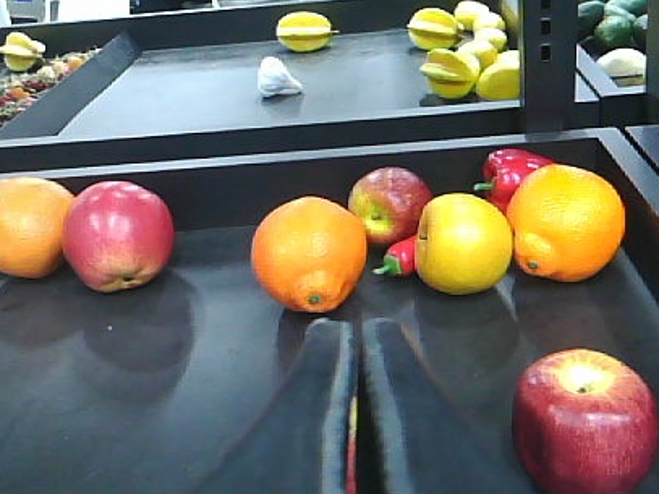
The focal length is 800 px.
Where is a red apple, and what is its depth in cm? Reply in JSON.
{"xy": [586, 423], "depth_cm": 43.0}
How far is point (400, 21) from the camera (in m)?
1.576
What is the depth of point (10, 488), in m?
0.511
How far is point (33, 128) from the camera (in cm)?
113.1
